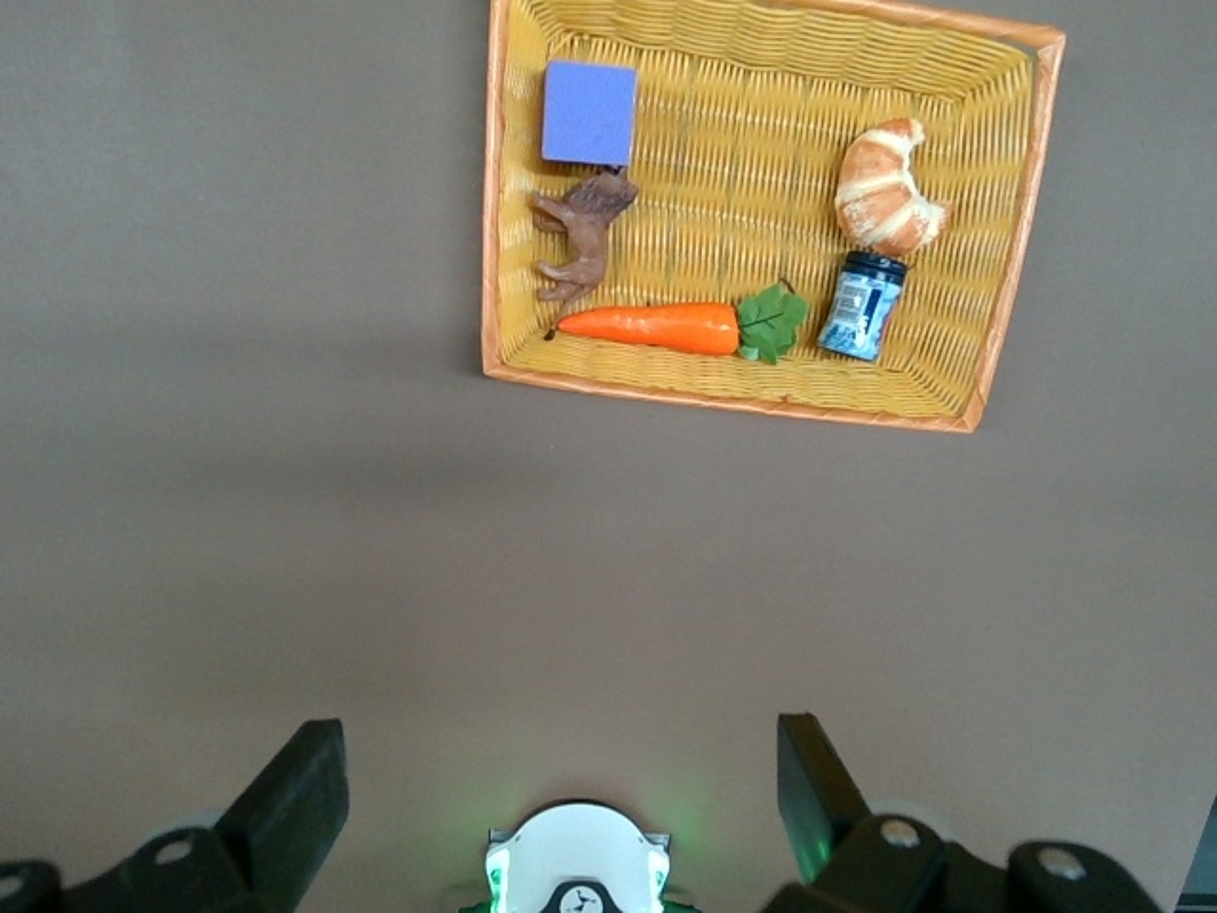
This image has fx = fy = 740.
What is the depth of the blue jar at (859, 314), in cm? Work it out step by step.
True size ≈ 7.7 cm
Edge pixels: (846, 353), (879, 256)
Apparent size = sqrt((879 - 846)^2 + (353 - 256)^2) = 102 px
Depth = focal length * true size / apparent size = 740 * 7.7 / 102 = 55.9 cm
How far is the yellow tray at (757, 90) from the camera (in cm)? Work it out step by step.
True size ≈ 39.5 cm
Edge pixels: (486, 176), (1029, 226)
Apparent size = sqrt((1029 - 486)^2 + (226 - 176)^2) = 545 px
Depth = focal length * true size / apparent size = 740 * 39.5 / 545 = 53.6 cm
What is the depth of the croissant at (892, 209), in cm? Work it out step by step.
True size ≈ 9.5 cm
Edge pixels: (865, 131), (908, 253)
Apparent size = sqrt((908 - 865)^2 + (253 - 131)^2) = 129 px
Depth = focal length * true size / apparent size = 740 * 9.5 / 129 = 54.5 cm
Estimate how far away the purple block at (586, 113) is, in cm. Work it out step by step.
True size ≈ 6.0 cm
Edge pixels: (545, 110), (634, 117)
Apparent size = sqrt((634 - 545)^2 + (117 - 110)^2) = 89 px
Depth = focal length * true size / apparent size = 740 * 6.0 / 89 = 49.9 cm
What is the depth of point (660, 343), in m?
0.587
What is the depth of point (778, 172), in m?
0.574
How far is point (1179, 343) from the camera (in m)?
0.628
